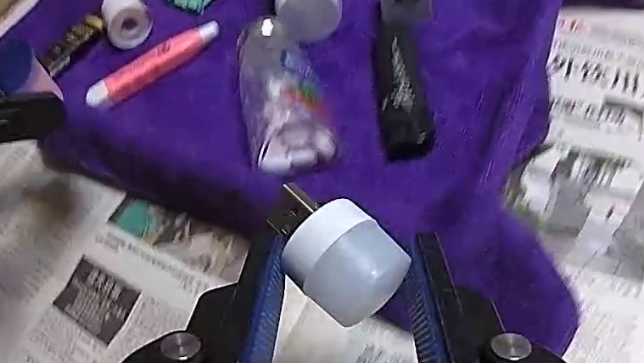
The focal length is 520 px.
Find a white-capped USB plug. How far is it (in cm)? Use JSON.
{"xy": [346, 258], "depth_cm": 10.9}
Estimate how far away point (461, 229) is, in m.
0.16
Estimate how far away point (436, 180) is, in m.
0.22
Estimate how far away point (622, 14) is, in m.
0.28
